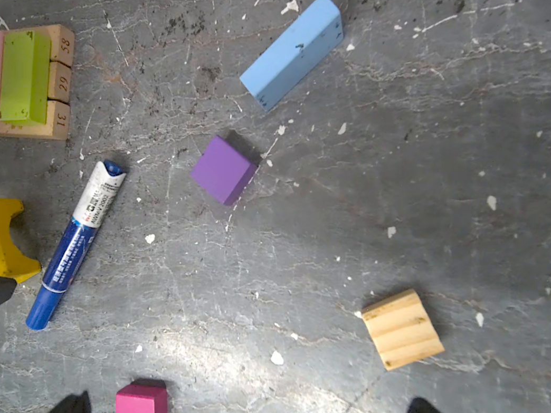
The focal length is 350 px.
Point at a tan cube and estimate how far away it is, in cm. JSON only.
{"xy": [396, 320], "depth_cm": 18.1}
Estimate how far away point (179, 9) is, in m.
0.25
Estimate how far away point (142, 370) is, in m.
0.24
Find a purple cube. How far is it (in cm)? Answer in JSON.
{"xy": [224, 171], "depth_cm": 21.5}
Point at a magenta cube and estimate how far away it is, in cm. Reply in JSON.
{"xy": [143, 402], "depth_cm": 22.6}
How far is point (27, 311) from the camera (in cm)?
28.0
